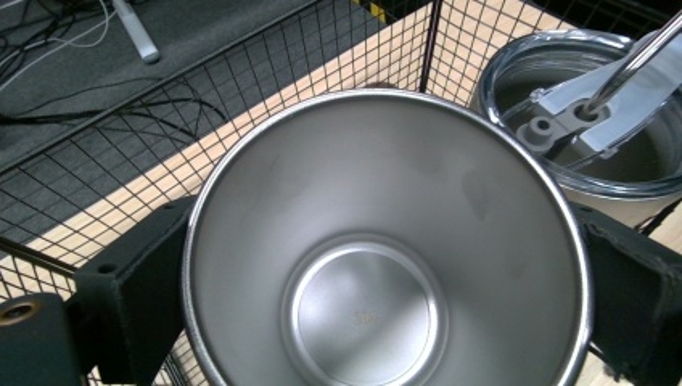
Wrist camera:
[INFO] the point at (335, 351) camera range: 0.105 m
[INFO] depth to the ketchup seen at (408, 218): no ketchup visible
[INFO] sensor-to-steel cup seen at (386, 248) distance: 0.119 m
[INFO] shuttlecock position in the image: can't see any shuttlecock
